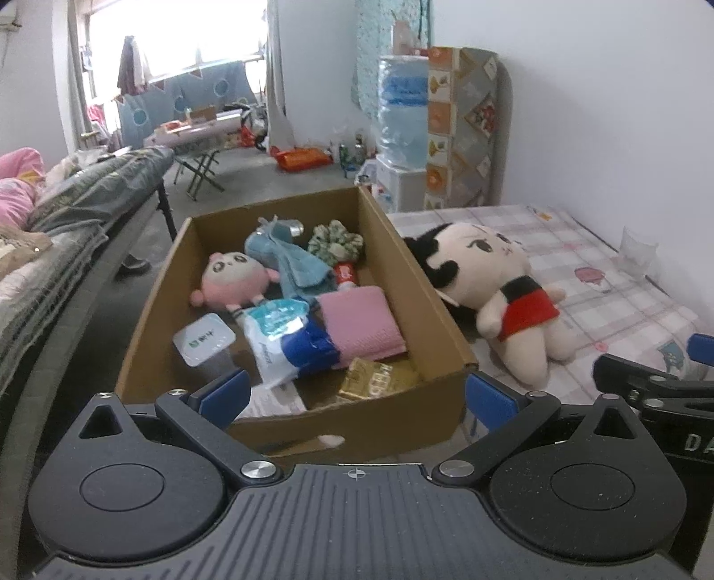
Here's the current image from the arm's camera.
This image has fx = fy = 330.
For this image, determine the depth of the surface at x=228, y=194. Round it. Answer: ~2.0m
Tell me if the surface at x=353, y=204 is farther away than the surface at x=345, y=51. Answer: No
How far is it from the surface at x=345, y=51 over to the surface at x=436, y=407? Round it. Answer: ~2.6m
